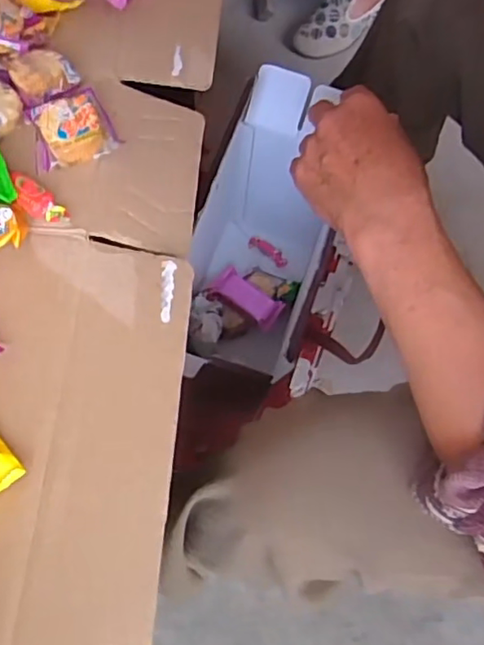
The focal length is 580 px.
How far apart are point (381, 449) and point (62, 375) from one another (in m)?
0.187

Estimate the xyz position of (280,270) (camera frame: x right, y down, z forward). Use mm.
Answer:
(49, -66, 751)

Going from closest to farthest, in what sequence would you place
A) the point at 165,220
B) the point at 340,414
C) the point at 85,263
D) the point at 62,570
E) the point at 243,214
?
the point at 62,570 → the point at 340,414 → the point at 85,263 → the point at 165,220 → the point at 243,214

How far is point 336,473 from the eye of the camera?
0.308 meters

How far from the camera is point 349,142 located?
0.376 metres

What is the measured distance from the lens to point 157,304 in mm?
370

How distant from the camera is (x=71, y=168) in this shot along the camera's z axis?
0.396 m

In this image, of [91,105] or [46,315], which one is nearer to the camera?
[46,315]

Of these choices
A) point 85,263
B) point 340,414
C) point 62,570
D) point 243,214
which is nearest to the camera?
point 62,570

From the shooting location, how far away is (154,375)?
0.353m

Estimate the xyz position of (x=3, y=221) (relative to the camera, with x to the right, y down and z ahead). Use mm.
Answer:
(-148, -62, 356)

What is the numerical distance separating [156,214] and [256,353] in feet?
1.084

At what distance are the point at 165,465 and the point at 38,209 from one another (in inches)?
7.23

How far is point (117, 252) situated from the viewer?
15.03 inches

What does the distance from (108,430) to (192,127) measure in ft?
0.815

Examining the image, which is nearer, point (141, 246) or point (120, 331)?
point (120, 331)

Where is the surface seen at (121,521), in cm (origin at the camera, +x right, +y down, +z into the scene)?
(-6.6, 10.9, 31.5)

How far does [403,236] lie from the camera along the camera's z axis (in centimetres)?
33.8

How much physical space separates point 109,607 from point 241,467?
0.100m

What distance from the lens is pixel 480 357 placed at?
0.308 metres

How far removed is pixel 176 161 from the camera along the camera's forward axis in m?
0.436

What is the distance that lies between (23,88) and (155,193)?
0.386 feet

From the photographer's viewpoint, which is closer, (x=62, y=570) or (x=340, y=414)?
(x=62, y=570)
